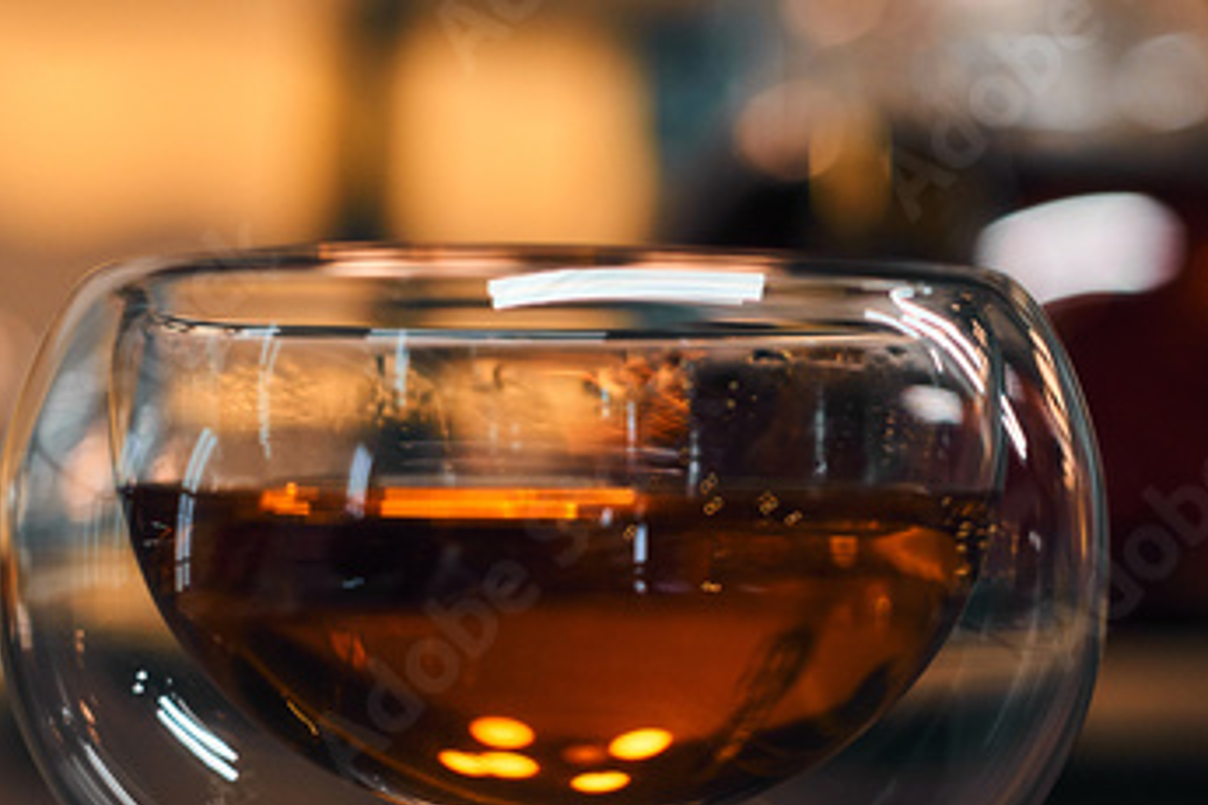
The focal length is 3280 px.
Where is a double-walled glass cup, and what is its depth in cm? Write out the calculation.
Location: (544, 596)
Edge pixels: (8, 596), (1101, 596)
Size in the image = 1101 - 8 = 1093 px
Physical size: about 7.2 cm
Distance from the camera = focal length * physical size / size in the image = 3280 * 7.2 / 1093 = 21.6 cm
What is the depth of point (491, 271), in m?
0.207
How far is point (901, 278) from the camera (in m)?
0.215
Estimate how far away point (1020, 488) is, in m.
0.229
